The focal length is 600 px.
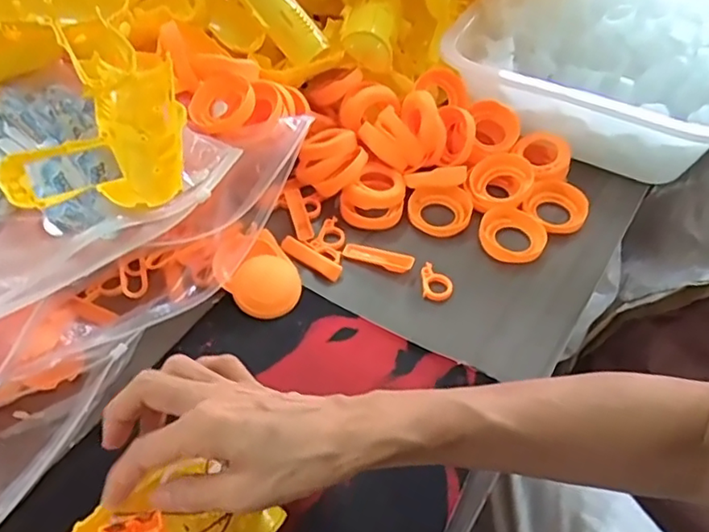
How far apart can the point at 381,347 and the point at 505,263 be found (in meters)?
0.144

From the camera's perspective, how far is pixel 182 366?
351mm

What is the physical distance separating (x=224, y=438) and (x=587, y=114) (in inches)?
16.86

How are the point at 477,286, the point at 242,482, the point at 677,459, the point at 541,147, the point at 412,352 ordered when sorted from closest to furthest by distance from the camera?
1. the point at 242,482
2. the point at 677,459
3. the point at 412,352
4. the point at 477,286
5. the point at 541,147

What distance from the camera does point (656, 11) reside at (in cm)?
58.8

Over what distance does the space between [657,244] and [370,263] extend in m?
0.432

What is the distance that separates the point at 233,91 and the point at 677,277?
504 mm

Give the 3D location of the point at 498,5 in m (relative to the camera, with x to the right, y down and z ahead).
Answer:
(0.152, -0.276, 0.631)

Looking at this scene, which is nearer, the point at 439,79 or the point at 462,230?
the point at 462,230

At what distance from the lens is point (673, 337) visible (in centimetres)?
66.4

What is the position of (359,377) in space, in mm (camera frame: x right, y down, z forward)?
(4, 82, 437)

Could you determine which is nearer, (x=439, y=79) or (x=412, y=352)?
(x=412, y=352)

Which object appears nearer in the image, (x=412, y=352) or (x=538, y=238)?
(x=412, y=352)

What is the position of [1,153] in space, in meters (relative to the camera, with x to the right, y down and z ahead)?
(-0.255, -0.081, 0.431)

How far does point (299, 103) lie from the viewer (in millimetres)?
561

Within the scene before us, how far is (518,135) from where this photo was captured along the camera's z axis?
599 millimetres

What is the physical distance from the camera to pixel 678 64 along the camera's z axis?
0.582 m

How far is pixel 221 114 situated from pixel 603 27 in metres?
0.387

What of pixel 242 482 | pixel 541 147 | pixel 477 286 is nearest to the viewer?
pixel 242 482

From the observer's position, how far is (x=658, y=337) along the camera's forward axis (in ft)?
2.191

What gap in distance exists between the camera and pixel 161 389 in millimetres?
330

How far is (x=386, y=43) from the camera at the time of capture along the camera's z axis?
59.7 cm

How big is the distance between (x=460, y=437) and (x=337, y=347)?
158 mm
